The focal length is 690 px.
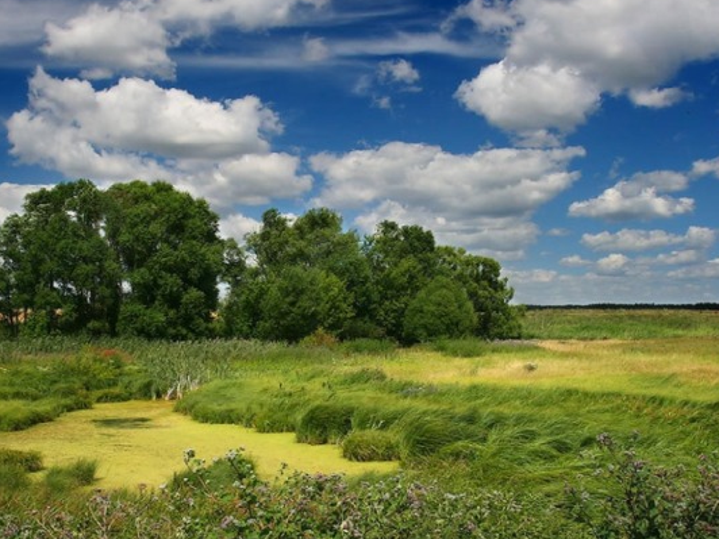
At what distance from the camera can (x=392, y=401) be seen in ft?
49.8

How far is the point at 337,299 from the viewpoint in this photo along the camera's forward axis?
135 ft

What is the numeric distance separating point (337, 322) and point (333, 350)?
595 cm

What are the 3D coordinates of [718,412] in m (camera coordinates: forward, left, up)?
(14.11, -7.21, -2.88)

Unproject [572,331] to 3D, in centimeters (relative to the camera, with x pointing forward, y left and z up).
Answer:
(7042, -2148, -628)

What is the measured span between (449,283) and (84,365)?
965 inches

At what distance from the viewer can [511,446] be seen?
10.9m

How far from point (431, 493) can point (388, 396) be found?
10922 mm

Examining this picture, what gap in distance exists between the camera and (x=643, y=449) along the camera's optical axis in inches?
420

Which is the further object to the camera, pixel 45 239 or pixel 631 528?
pixel 45 239

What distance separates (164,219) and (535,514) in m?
37.9

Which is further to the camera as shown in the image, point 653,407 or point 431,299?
point 431,299

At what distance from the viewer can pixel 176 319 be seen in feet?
133

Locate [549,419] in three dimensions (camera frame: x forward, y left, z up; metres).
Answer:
(12.28, -3.34, -2.64)

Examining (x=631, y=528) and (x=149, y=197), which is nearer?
(x=631, y=528)

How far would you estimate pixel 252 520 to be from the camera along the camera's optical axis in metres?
4.22

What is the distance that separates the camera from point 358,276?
145 feet

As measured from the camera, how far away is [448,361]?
3078 centimetres

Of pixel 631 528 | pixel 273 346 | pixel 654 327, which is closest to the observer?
pixel 631 528

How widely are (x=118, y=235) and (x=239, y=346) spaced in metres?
13.2

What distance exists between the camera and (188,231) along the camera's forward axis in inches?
1658

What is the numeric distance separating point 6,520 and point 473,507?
3854 mm

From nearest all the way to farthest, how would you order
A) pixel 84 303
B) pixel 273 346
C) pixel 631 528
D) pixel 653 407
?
pixel 631 528 → pixel 653 407 → pixel 273 346 → pixel 84 303
